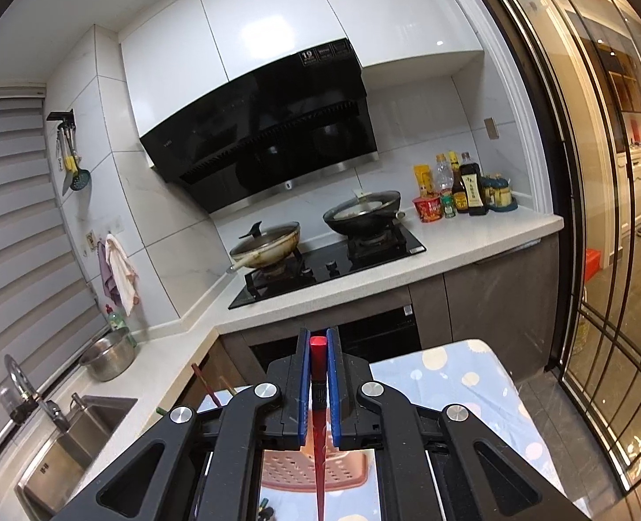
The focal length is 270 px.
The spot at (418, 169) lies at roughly 121 cm from the camera.
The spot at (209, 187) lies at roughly 120 cm from the camera.
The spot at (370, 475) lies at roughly 31 cm from the camera.
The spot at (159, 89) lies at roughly 82 cm from the camera.
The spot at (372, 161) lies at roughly 123 cm from the camera.
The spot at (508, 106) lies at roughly 73 cm from the camera.
